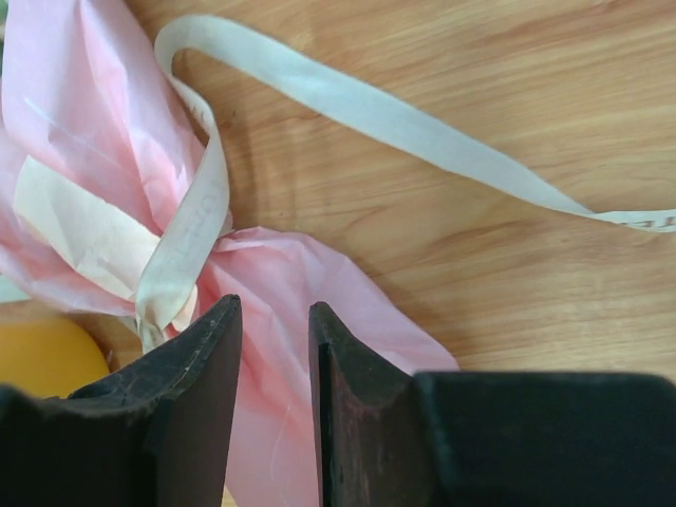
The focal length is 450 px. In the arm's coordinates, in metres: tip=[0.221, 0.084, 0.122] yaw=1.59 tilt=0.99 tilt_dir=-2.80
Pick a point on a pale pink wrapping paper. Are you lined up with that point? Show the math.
Pale pink wrapping paper: at (79, 110)
Going straight down, the gripper lands at: (362, 291)
Gap right in the image ≈ -0.142 m
Gap up in the image ≈ 0.101 m
Image right, in the arm's axes = (cos(yaw), sin(yaw)) = (cos(1.59), sin(1.59)) = (-0.019, 1.000)
Image up, in the arm's axes = (-sin(yaw), cos(yaw)) = (-1.000, -0.019)
Move = gap right × image right + gap up × image up = -0.142 × (-0.019, 1.000) + 0.101 × (-1.000, -0.019) = (-0.098, -0.144) m
Goal = tip + move = (0.221, 0.084) + (-0.098, -0.144) = (0.123, -0.060) m
Distance to move = √((-0.098)² + (-0.144)²) = 0.174 m
Lined up (within 0.02 m)? 0.174 ≥ 0.02, so no
